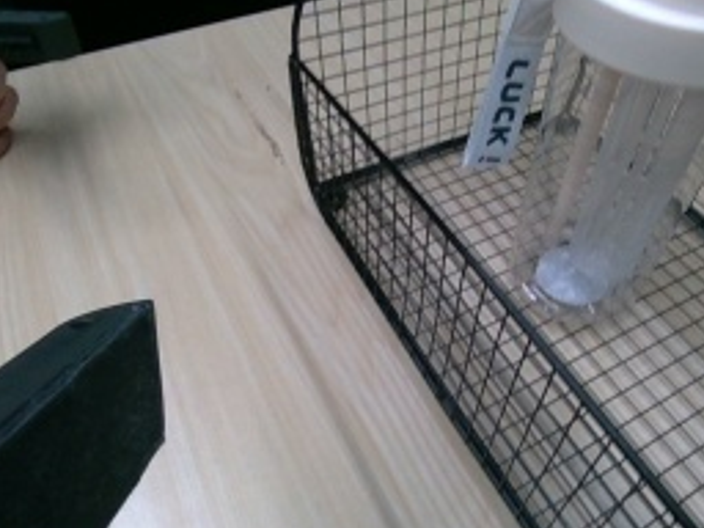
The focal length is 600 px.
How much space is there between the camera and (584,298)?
28.6 centimetres

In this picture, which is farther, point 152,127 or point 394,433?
point 152,127

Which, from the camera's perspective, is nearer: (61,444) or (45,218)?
(61,444)

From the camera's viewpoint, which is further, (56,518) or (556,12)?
(556,12)

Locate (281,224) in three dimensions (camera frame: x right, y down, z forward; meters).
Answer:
(-0.042, -0.024, 0.373)

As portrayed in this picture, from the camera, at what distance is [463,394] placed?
0.286 meters

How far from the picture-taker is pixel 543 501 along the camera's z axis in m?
0.251

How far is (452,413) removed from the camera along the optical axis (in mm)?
275

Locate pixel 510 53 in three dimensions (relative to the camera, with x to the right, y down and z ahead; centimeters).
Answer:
(7.2, -9.5, 26.6)

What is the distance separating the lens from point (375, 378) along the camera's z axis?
0.977 feet

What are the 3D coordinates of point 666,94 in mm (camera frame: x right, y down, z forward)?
(108, -58, 198)

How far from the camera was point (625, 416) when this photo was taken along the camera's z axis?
27.4cm

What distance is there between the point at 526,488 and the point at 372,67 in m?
0.318

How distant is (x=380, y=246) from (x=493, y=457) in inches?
5.61

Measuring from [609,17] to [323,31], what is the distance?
0.376 m

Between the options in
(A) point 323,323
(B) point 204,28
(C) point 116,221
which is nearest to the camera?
(A) point 323,323

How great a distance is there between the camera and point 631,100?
0.206 meters

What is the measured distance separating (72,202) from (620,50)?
1.090ft

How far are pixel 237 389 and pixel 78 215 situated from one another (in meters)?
0.169

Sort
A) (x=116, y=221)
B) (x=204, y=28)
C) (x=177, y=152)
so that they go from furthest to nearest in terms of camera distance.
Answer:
(x=204, y=28), (x=177, y=152), (x=116, y=221)

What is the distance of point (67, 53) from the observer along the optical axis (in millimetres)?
331

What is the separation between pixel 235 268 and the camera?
350 mm

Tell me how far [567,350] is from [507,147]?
0.109m
